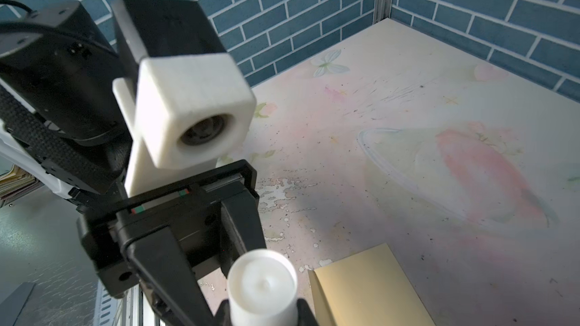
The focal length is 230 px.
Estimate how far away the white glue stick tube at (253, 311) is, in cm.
7.2
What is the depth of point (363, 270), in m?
0.318
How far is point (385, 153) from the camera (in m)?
0.408
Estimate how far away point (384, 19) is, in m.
0.634
